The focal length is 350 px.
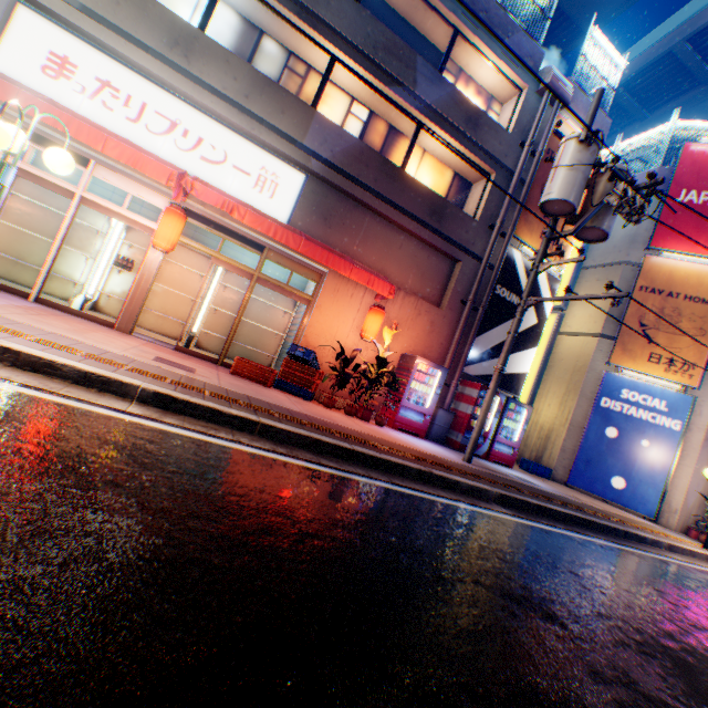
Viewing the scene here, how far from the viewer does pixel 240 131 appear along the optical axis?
8406mm

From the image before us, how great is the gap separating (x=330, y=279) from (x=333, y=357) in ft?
6.83

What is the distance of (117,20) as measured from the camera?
718cm

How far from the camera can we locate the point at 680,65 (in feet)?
68.1

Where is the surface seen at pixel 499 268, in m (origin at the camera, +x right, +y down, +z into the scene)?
(4.48, -2.64, 10.91)

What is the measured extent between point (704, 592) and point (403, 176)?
34.3 ft

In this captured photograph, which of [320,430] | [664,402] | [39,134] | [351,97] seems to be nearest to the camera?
[320,430]

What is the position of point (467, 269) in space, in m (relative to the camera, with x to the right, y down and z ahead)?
(3.50, -2.61, 10.92)

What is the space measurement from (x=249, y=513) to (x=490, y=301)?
1038cm

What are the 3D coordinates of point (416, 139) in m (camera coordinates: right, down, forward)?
(1.78, -6.11, 10.10)

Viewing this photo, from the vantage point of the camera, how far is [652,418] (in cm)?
1220

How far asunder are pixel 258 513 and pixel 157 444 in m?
1.20

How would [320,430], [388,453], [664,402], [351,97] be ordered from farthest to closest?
[664,402] → [351,97] → [388,453] → [320,430]

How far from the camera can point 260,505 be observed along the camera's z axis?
2658 mm

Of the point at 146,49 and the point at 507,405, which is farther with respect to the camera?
the point at 507,405

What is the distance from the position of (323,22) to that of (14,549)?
1151 cm

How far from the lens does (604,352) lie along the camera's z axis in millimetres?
13234

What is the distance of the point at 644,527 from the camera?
927cm

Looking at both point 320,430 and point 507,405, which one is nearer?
point 320,430

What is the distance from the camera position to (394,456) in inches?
219

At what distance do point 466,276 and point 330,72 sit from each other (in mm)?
6555

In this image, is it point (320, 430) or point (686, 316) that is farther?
point (686, 316)

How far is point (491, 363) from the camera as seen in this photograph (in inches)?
447
